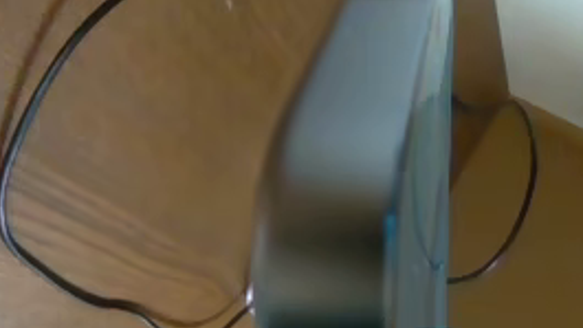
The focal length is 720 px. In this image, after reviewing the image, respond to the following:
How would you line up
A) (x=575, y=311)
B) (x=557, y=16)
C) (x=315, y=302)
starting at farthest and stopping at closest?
(x=575, y=311)
(x=557, y=16)
(x=315, y=302)

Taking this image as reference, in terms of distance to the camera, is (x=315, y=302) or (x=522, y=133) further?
(x=522, y=133)

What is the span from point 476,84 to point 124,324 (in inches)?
21.48

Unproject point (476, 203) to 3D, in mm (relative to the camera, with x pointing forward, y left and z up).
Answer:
(989, -262, -56)

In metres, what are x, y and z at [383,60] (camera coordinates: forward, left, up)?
(0.069, -0.009, 0.010)

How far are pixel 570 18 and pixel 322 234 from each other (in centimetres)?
74.3

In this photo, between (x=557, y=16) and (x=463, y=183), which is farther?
(x=463, y=183)

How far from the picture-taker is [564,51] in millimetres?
793

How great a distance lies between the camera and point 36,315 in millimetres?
434

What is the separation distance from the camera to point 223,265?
1.904 ft

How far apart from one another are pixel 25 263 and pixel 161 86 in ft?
0.390

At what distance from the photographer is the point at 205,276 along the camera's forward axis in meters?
0.568

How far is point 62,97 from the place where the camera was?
369 millimetres

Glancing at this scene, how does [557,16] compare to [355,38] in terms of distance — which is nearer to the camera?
[355,38]

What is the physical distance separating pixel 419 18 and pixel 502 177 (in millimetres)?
957

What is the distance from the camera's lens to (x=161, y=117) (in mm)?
435

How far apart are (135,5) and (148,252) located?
18.0 cm

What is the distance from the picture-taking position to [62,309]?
449mm

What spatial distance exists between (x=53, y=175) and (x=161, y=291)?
6.53 inches

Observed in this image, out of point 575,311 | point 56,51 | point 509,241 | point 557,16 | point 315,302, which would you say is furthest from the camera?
point 509,241

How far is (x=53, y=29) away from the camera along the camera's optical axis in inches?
13.60

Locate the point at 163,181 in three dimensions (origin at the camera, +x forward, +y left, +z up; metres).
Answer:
(0.467, 0.078, -0.011)

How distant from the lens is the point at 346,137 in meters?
0.059
